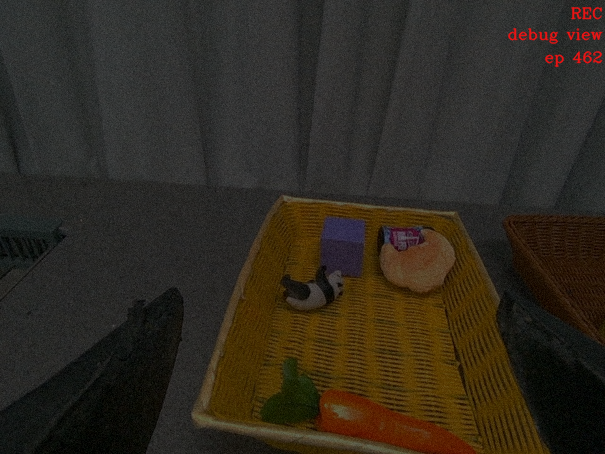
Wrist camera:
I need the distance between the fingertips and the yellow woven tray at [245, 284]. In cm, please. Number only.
32.1
